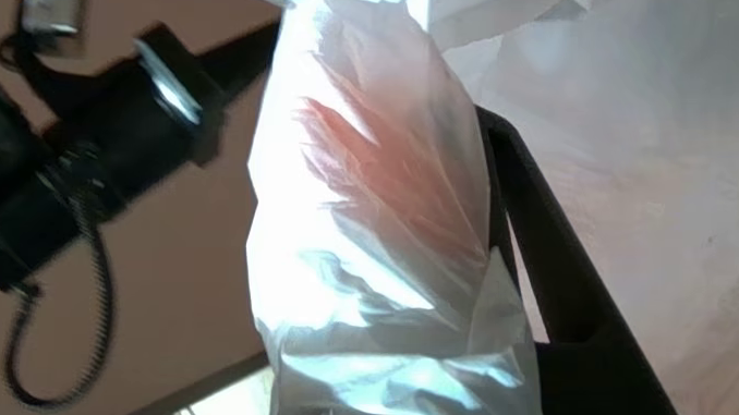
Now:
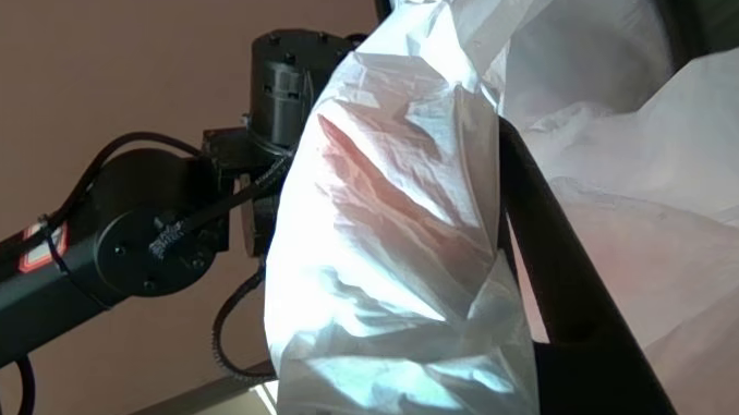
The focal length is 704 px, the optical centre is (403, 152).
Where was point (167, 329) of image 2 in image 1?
[48, 372]
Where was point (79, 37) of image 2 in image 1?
out of view
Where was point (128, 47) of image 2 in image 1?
out of view
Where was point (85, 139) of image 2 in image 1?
out of view
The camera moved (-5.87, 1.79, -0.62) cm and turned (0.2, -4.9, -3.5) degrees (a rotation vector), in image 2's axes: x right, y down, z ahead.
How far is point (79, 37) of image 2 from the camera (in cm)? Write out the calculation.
Match in image 1: out of view, so can't triangulate
Estimated depth: about 61.7 cm
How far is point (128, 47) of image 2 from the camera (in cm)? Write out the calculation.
Match in image 1: out of view, so can't triangulate
Estimated depth: about 64.4 cm
